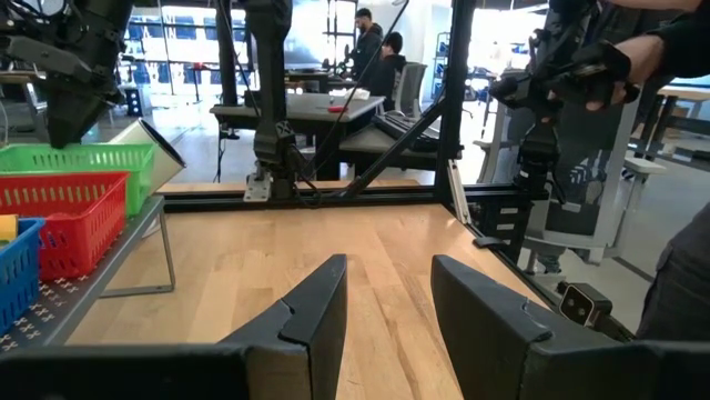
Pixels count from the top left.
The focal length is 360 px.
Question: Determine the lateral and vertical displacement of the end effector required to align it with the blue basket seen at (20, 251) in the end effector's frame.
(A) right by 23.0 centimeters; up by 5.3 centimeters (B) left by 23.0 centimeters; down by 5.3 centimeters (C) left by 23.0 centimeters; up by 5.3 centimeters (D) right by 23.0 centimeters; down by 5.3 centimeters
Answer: B

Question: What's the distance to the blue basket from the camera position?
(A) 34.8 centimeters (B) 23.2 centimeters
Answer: B

